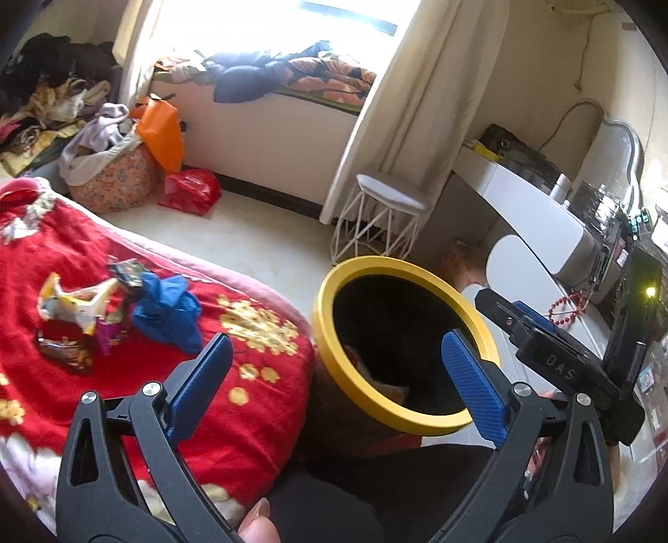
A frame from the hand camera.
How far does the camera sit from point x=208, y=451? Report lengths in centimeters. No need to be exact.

14 centimeters

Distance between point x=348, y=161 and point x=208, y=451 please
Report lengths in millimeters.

1090 millimeters

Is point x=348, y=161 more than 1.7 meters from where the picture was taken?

nope

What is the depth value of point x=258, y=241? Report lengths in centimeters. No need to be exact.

120 centimeters

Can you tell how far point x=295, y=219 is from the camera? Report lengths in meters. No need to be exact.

1.43 meters

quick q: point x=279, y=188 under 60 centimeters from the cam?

nope

